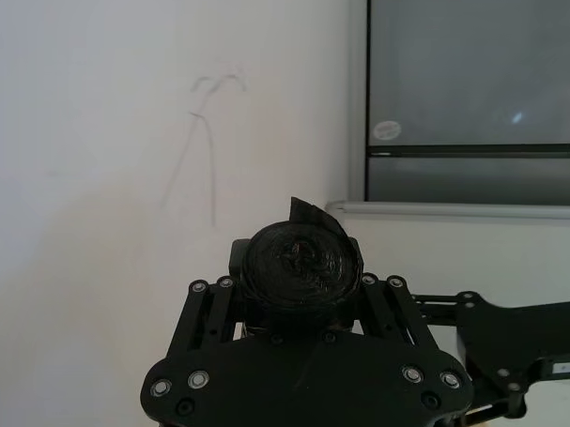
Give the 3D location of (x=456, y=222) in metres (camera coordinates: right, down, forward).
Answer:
(0.397, 0.022, 0.851)

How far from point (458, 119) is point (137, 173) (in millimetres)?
994

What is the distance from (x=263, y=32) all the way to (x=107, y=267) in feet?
1.10

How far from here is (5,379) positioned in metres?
0.18

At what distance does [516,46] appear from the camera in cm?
95.8

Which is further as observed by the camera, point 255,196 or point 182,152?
point 255,196

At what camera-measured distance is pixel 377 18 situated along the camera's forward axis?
1.00 metres

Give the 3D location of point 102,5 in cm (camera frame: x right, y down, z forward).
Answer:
(-10.7, -12.2, 21.5)

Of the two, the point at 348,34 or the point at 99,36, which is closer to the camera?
the point at 99,36

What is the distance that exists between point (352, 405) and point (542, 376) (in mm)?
183

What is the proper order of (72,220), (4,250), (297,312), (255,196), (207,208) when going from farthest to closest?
(255,196) > (207,208) > (72,220) > (4,250) > (297,312)

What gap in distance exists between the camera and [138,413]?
269mm

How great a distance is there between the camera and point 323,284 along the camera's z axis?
0.14m

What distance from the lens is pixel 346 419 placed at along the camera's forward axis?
105 mm

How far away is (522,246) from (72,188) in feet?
2.99

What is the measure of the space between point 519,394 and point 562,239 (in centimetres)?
78.4

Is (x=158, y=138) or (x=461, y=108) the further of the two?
(x=461, y=108)

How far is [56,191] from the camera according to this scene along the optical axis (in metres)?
0.20

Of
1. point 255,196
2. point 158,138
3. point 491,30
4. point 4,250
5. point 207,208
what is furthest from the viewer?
point 491,30

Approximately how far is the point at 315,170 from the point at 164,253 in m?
0.49

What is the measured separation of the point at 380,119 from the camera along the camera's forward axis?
106.3 cm

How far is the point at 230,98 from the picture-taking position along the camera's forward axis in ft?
1.23

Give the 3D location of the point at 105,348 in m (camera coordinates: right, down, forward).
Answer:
(-0.117, 0.088, 0.238)
